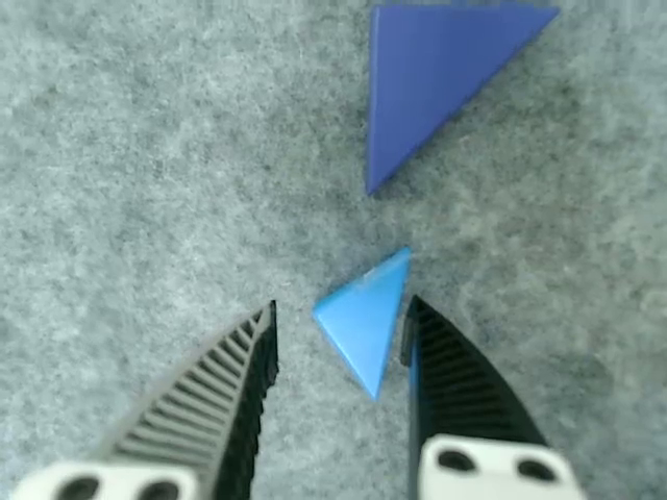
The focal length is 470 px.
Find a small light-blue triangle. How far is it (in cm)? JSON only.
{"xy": [366, 318], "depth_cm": 14.0}
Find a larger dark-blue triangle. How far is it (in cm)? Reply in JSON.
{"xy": [433, 74], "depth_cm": 12.4}
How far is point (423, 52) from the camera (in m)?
0.12
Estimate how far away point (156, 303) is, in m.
0.15
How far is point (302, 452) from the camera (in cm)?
15.9
